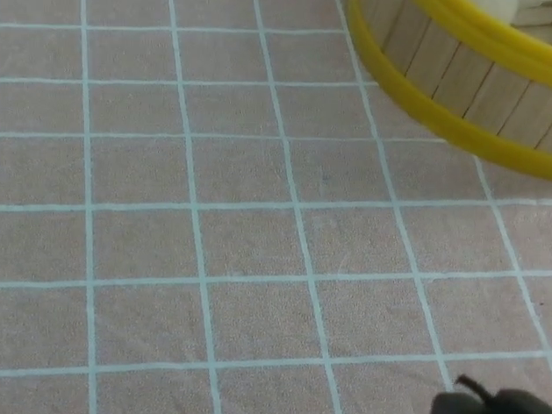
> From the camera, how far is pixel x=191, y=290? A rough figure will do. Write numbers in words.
Thirty-three centimetres
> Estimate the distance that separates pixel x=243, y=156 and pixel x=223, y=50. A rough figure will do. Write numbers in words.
Seven centimetres
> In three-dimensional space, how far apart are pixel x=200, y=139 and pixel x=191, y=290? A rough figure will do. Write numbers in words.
Nine centimetres
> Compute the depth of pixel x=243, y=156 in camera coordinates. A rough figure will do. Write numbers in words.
Thirty-eight centimetres
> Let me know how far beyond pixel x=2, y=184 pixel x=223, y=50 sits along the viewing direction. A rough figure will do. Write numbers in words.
Eight centimetres
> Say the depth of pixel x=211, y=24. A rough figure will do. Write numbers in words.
Forty-four centimetres
